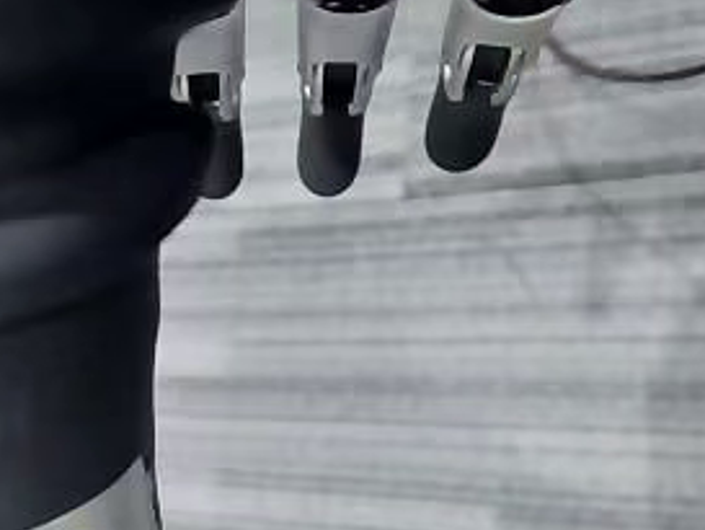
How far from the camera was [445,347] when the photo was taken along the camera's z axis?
61.2 centimetres

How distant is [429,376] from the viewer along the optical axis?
1.995 ft

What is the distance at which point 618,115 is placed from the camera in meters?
0.631

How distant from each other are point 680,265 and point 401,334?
199 mm

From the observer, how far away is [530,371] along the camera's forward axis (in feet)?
1.934

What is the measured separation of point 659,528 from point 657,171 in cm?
25.2

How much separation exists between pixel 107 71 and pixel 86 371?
0.019 m

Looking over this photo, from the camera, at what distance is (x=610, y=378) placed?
1.881ft

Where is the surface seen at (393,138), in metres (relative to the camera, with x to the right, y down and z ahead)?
(0.031, -0.102, 0.677)

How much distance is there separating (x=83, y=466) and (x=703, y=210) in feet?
1.976

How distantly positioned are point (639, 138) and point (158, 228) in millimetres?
612

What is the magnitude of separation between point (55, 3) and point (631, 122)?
626 mm

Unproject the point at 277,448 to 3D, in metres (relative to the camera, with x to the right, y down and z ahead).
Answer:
(-0.061, 0.148, 0.620)

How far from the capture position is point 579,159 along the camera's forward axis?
0.629 meters

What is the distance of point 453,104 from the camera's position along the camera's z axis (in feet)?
0.556

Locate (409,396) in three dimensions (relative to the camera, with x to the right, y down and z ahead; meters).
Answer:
(0.043, 0.102, 0.606)

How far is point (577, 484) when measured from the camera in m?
0.556

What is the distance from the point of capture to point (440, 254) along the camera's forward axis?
0.636m
